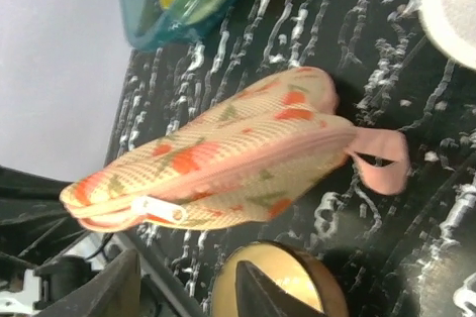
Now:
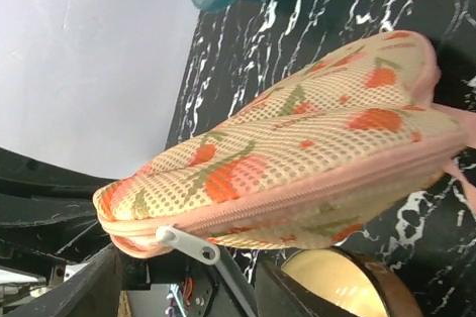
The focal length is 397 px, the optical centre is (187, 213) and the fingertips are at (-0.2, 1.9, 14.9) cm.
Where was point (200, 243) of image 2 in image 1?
[171, 207]
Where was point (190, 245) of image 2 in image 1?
[162, 209]
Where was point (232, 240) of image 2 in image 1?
[193, 211]
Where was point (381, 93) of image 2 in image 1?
[295, 107]
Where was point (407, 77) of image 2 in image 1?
[314, 98]
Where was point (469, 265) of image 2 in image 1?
[372, 246]
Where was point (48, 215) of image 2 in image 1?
[15, 214]
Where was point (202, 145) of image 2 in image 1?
[158, 145]
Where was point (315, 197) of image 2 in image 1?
[257, 164]
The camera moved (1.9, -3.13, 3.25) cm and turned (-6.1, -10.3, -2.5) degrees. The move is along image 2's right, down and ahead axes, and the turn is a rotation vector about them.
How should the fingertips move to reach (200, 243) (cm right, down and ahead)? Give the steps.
Match in image 1: (171, 207)
Lens distortion: small
With the camera's turn undone = (171, 207) rotated by (6.1, 10.3, 2.5) degrees = (244, 165)
Shift in y = 165 - 243 = -78 px
Pixels from centre = 165 - 213 = -48 px
Depth = (focal length · move down - pixels from centre · move ahead) / shift = (397 · (-3.13) - (-48) · 3.25) / (-78) = (-1242.61 - (-156)) / (-78) = -1086.61 / (-78) = 13.9 cm
Right of the camera = (x - centre x) · depth / focal length = (200 - 187) · 13.9 / 397 = 0.5 cm
Down from the camera = (y - centre y) · depth / focal length = (243 - 213) · 13.9 / 397 = 1.1 cm
From the fingertips = (right, down, depth) - fingertips = (0.5, 1.1, 13.9) - (-0.2, 1.9, 14.9) = (0.7, -0.8, -1.0) cm
Between the fingers? maybe
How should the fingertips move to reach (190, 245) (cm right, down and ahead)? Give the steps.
Match in image 1: (162, 209)
Lens distortion: small
With the camera's turn undone = (162, 209) rotated by (6.1, 10.3, 2.5) degrees = (235, 167)
Shift in y = 167 - 245 = -78 px
Pixels from centre = 167 - 213 = -46 px
Depth = (focal length · move down - pixels from centre · move ahead) / shift = (397 · (-3.13) - (-46) · 3.25) / (-78) = (-1242.61 - (-149.5)) / (-78) = -1093.11 / (-78) = 14.0 cm
Right of the camera = (x - centre x) · depth / focal length = (190 - 187) · 14.0 / 397 = 0.1 cm
Down from the camera = (y - centre y) · depth / focal length = (245 - 213) · 14.0 / 397 = 1.1 cm
From the fingertips = (right, down, depth) - fingertips = (0.1, 1.1, 14.0) - (-0.2, 1.9, 14.9) = (0.3, -0.8, -0.9) cm
Between the fingers? maybe
